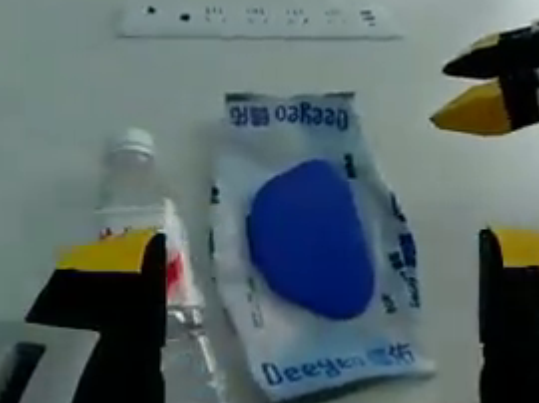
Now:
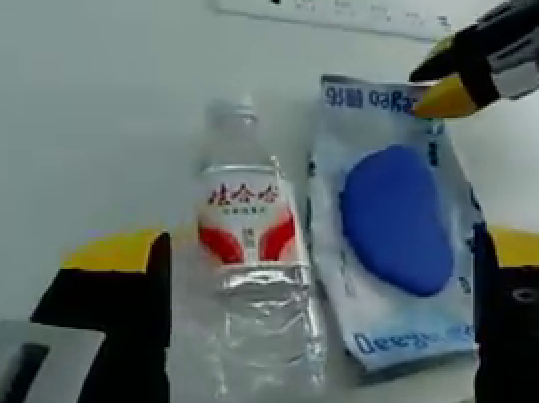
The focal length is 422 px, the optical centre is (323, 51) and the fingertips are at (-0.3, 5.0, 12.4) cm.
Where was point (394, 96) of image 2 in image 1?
[302, 109]
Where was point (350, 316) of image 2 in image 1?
[257, 346]
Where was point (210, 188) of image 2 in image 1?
[99, 230]
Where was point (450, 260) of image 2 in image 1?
[370, 278]
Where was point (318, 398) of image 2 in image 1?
out of view
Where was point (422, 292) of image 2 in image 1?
[341, 314]
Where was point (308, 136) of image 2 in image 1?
[210, 162]
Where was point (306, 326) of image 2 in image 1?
[200, 364]
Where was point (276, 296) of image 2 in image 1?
[171, 334]
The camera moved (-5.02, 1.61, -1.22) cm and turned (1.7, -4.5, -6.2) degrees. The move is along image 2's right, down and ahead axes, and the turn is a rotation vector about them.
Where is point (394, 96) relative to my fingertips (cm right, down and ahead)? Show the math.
Match in image 1: (302, 109)
Lens distortion: small
Corrected for the turn = (302, 109) rotated by (-1.7, 4.5, 6.2) degrees = (328, 121)
Parallax in x = 328 - 394 = -66 px
Pixels from centre = 328 - 323 = 5 px
Depth = (focal length · move right - pixels from centre · move ahead) / parallax = (422 · (-5.02) - 5 · (-1.22)) / (-66) = (-2118.44 - (-6.1)) / (-66) = -2112.34 / (-66) = 32.0 cm
Right of the camera = (x - centre x) · depth / focal length = (394 - 323) · 32.0 / 422 = 5.4 cm
Down from the camera = (y - centre y) · depth / focal length = (96 - 51) · 32.0 / 422 = 3.4 cm
From the fingertips = (right, down, depth) - fingertips = (5.4, 3.4, 32.0) - (-0.3, 5.0, 12.4) = (5.7, -1.6, 19.6) cm
Is that point where the fingertips would close? no
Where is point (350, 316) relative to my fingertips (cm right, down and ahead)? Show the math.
Match in image 1: (257, 346)
Lens distortion: too large to triangulate
Estimated depth ≈ 18.8 cm
Right of the camera ≈ 1.4 cm
Down from the camera ≈ 13.8 cm
From the fingertips = (right, down, depth) - fingertips = (1.4, 13.8, 18.8) - (-0.3, 5.0, 12.4) = (1.7, 8.8, 6.4) cm
Is that point where the fingertips would close? no
